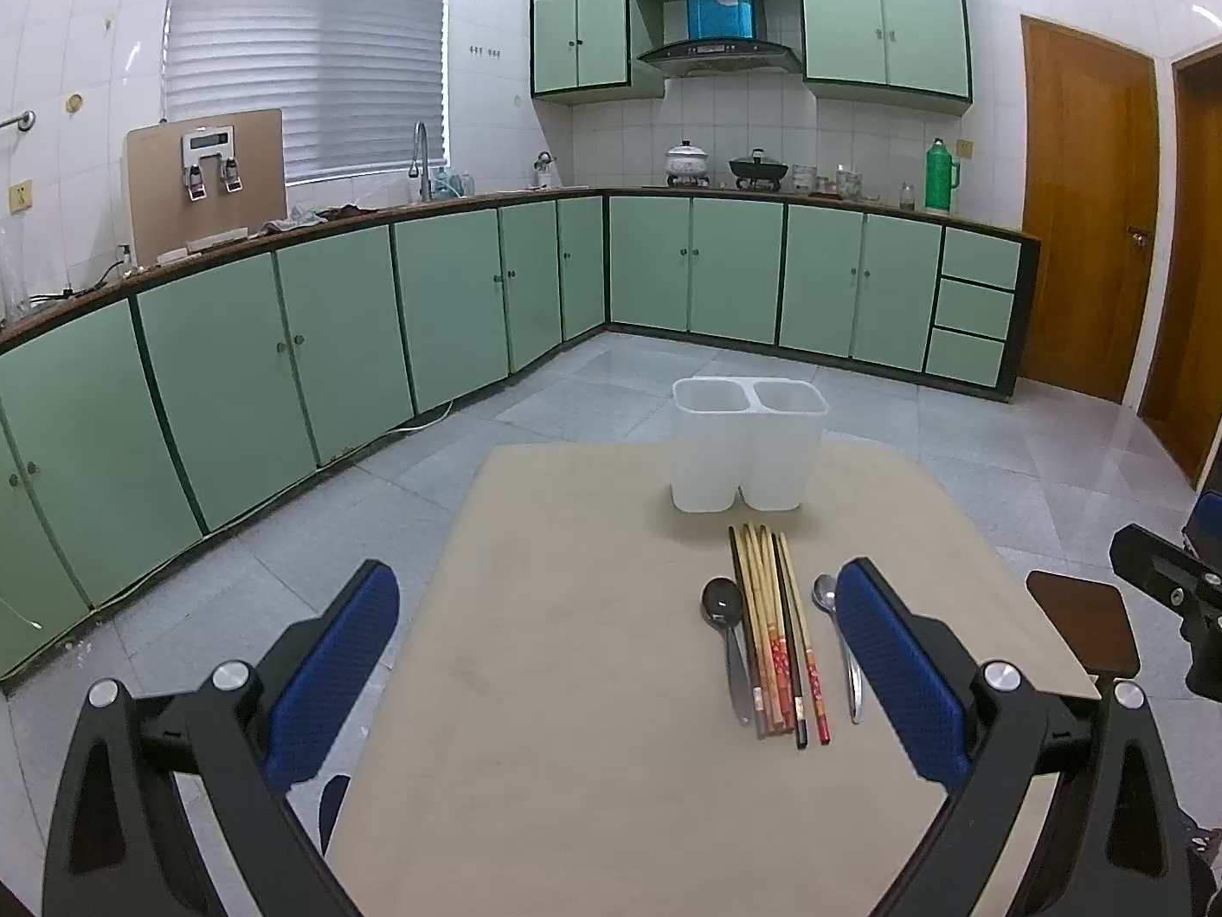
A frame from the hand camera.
Which direction in the image, down or up, should the white two-compartment holder located at (746, 432) be moved toward the steel spoon located at (823, 592)?
down
Is the measured width of the white two-compartment holder located at (746, 432) below 7 cm?
no
Which vertical direction in the frame gets the white two-compartment holder located at (746, 432) over to the black spoon located at (723, 603)?
down
